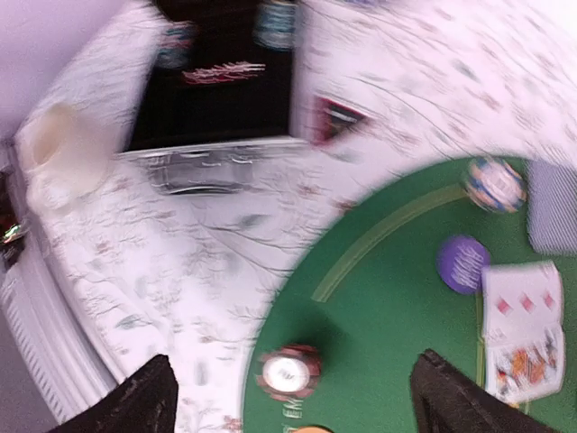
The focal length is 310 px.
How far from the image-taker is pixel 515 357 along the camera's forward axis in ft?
0.651

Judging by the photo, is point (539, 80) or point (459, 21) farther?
point (459, 21)

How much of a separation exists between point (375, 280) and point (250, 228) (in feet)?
0.393

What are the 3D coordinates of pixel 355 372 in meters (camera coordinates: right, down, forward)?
(0.054, 0.130, 0.228)

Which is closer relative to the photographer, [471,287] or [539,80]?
[471,287]

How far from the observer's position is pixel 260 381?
24.1 cm

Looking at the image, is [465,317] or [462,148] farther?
[462,148]

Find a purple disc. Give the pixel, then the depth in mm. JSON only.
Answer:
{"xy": [463, 264], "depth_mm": 228}

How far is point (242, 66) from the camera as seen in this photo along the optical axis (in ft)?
1.009

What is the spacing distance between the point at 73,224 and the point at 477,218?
45.3 cm

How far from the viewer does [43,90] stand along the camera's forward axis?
18.08 inches

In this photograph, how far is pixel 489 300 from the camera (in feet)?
0.701

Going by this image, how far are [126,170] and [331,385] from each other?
1.036ft

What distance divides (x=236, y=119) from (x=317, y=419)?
11.37 inches

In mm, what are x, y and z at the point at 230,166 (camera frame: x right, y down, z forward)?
(-59, -48, 297)

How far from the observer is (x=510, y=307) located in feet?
0.684

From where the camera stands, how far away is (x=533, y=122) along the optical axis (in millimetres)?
246

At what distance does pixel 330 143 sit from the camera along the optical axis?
0.283m
